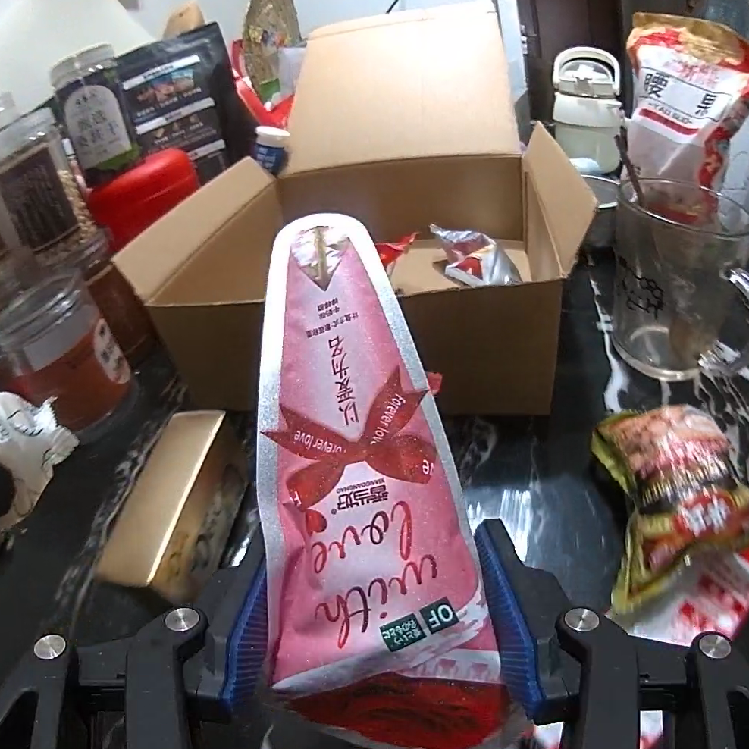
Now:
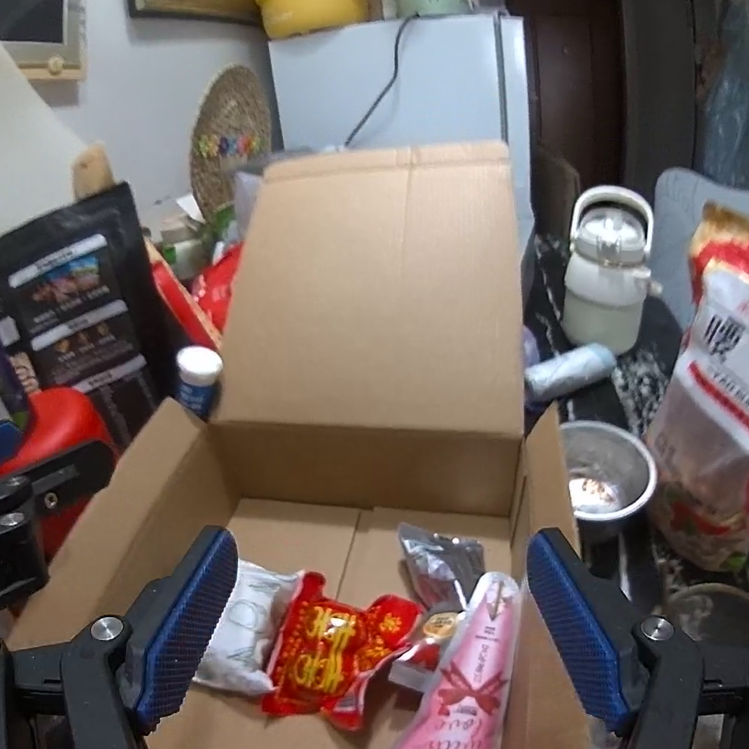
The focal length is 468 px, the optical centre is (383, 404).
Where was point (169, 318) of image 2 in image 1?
[246, 113]
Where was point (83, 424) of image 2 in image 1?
[178, 164]
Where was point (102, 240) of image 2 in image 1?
[197, 58]
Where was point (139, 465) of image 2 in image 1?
[228, 184]
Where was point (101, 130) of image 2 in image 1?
[157, 31]
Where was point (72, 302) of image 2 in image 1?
[169, 100]
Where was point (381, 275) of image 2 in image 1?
[407, 76]
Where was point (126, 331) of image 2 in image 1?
[212, 121]
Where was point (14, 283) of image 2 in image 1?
[122, 88]
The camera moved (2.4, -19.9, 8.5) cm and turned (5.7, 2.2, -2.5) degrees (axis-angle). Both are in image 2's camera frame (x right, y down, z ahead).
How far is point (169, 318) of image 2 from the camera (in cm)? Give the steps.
In image 1: (246, 113)
Lens distortion: too large to triangulate
Estimated depth ≈ 33.8 cm
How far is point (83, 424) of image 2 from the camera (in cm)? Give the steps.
In image 1: (178, 164)
Lens distortion: too large to triangulate
Estimated depth ≈ 26.5 cm
